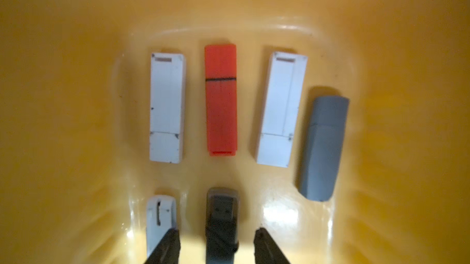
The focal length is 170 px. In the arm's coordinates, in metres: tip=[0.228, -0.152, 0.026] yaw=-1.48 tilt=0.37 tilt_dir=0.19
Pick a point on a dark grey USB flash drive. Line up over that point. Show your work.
Dark grey USB flash drive: pixel (221, 231)
Spot straight below the gripper: (221, 230)
Offset right in the picture ≈ 0.000 m
Offset up in the picture ≈ 0.000 m
Picture right, in the arm's axes = (cos(yaw), sin(yaw)) = (cos(-1.48), sin(-1.48)) = (0.091, -0.996)
Picture up, in the arm's axes = (-sin(yaw), cos(yaw)) = (0.996, 0.091)
Move = offset right × picture right + offset up × picture up = 0.000 × (0.091, -0.996) + 0.000 × (0.996, 0.091) = (0.000, 0.000) m
Goal = tip + move = (0.228, -0.152) + (0.000, 0.000) = (0.228, -0.152) m
Distance to move = √(0.000² + 0.000²) = 0.000 m
Lined up already (within 0.02 m)? 0.000 < 0.02, so yes
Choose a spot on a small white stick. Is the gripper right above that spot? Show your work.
Small white stick: pixel (158, 215)
Spot straight below the gripper: (221, 230)
Offset right in the picture ≈ -0.038 m
Offset up in the picture ≈ 0.006 m
Picture right, in the arm's axes = (cos(yaw), sin(yaw)) = (cos(-1.48), sin(-1.48)) = (0.091, -0.996)
Picture up, in the arm's axes = (-sin(yaw), cos(yaw)) = (0.996, 0.091)
Move = offset right × picture right + offset up × picture up = -0.038 × (0.091, -0.996) + 0.006 × (0.996, 0.091) = (0.003, 0.038) m
Goal = tip + move = (0.228, -0.152) + (0.003, 0.038) = (0.231, -0.114) m
Distance to move = √(0.003² + 0.038²) = 0.038 m
Lined up (within 0.02 m)? 0.038 ≥ 0.02, so no
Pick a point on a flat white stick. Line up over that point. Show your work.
Flat white stick: pixel (167, 108)
Spot straight below the gripper: (221, 230)
Offset right in the picture ≈ -0.029 m
Offset up in the picture ≈ 0.065 m
Picture right, in the arm's axes = (cos(yaw), sin(yaw)) = (cos(-1.48), sin(-1.48)) = (0.091, -0.996)
Picture up, in the arm's axes = (-sin(yaw), cos(yaw)) = (0.996, 0.091)
Move = offset right × picture right + offset up × picture up = -0.029 × (0.091, -0.996) + 0.065 × (0.996, 0.091) = (0.062, 0.035) m
Goal = tip + move = (0.228, -0.152) + (0.062, 0.035) = (0.290, -0.117) m
Distance to move = √(0.062² + 0.035²) = 0.071 m
Lined up already (within 0.02 m)? 0.071 ≥ 0.02, so no
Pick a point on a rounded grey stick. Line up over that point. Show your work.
Rounded grey stick: pixel (323, 149)
Spot straight below the gripper: (221, 230)
Offset right in the picture ≈ 0.056 m
Offset up in the picture ≈ 0.044 m
Picture right, in the arm's axes = (cos(yaw), sin(yaw)) = (cos(-1.48), sin(-1.48)) = (0.091, -0.996)
Picture up, in the arm's axes = (-sin(yaw), cos(yaw)) = (0.996, 0.091)
Move = offset right × picture right + offset up × picture up = 0.056 × (0.091, -0.996) + 0.044 × (0.996, 0.091) = (0.049, -0.052) m
Goal = tip + move = (0.228, -0.152) + (0.049, -0.052) = (0.277, -0.204) m
Distance to move = √(0.049² + (-0.052)²) = 0.071 m
Lined up already (within 0.02 m)? 0.071 ≥ 0.02, so no
